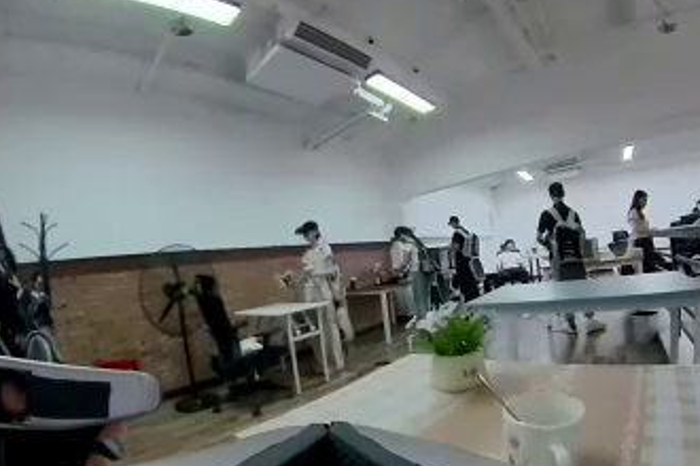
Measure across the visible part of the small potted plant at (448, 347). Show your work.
Actual size ≈ 14.8 cm
Opposite edges: (414, 342), (483, 353)
Size in pixels = √((483 - 414)² + (353 - 342)²) = 70 px
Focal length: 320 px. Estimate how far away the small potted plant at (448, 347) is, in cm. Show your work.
Depth = focal length · actual size / size in pixels = 320 · 14.8 / 70 = 67.7 cm
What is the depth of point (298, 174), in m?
3.968
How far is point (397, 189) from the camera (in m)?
5.097
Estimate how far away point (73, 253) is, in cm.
237.1
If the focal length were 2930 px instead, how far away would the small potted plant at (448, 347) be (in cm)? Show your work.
Depth = focal length · actual size / size in pixels = 2930 · 14.8 / 70 = 619.5 cm
